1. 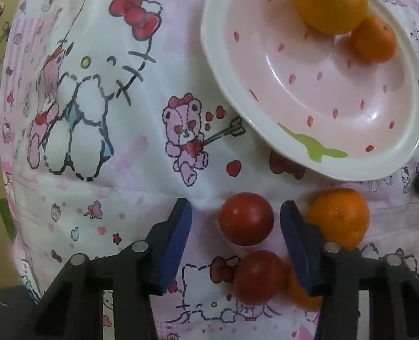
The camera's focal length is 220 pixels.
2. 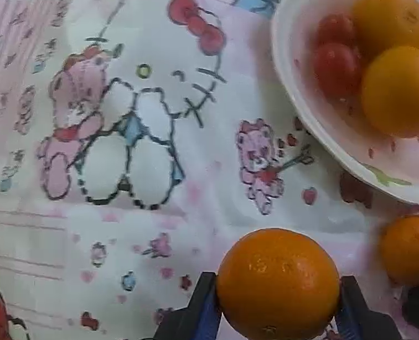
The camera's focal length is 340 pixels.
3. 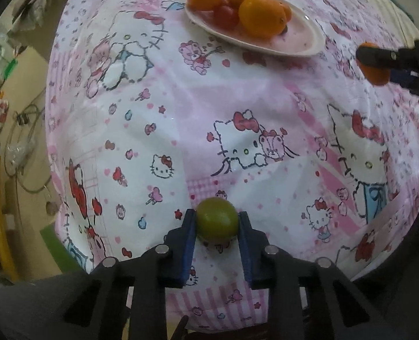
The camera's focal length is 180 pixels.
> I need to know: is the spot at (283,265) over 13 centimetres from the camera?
no
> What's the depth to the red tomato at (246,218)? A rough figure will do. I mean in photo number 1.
11 centimetres
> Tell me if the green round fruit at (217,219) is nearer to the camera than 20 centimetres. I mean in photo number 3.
yes
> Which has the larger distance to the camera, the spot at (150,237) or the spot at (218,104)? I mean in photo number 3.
the spot at (218,104)
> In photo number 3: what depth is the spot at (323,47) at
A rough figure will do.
15 centimetres
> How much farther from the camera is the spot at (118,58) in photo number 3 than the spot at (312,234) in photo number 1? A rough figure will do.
5 centimetres
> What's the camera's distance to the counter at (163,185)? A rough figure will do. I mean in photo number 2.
17 centimetres
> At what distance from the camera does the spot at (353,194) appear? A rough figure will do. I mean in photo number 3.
13 centimetres
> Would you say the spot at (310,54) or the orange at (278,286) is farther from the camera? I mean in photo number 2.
the spot at (310,54)
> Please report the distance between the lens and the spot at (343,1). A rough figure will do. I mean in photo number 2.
23 centimetres
